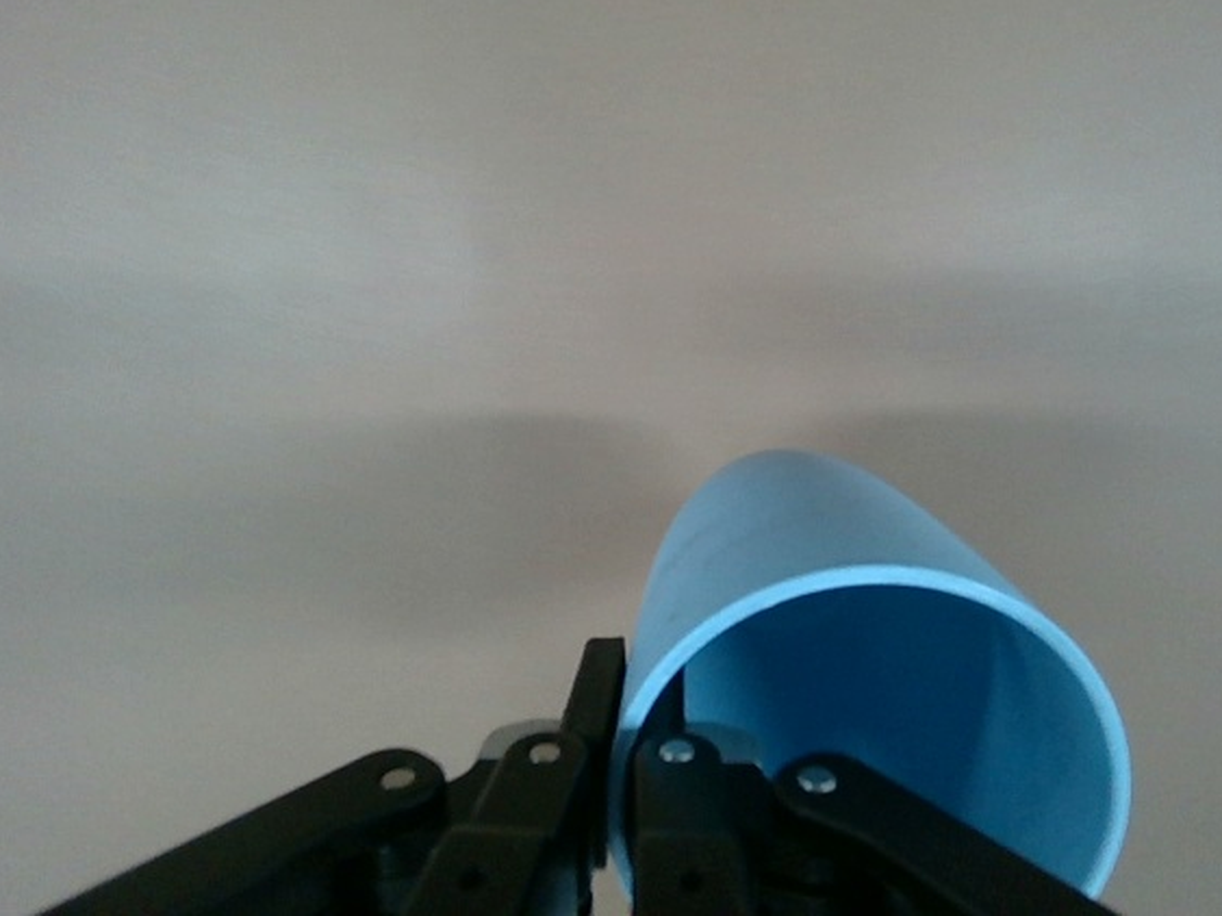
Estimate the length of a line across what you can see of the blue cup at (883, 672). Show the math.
True size ≈ 7.0 cm
Edges: (629, 669), (1098, 676)
Apparent size = √((1098 - 629)² + (676 - 669)²) = 469 px
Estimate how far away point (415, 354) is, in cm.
29.7
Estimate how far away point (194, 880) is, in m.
0.094
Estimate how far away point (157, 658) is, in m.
0.308
